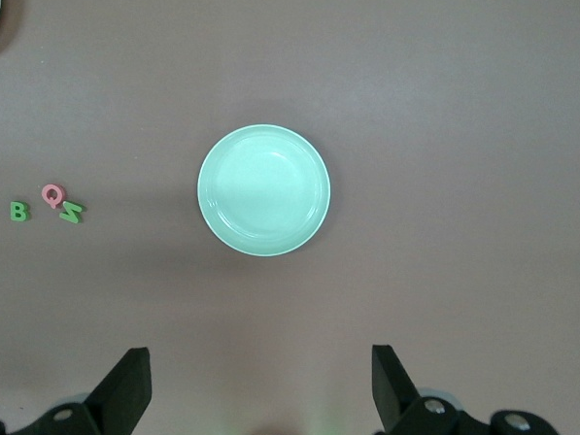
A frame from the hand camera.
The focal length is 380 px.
Prompt: Give the pixel coordinates of a green plate.
Response: (262, 189)

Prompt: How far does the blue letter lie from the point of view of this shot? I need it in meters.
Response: Not visible

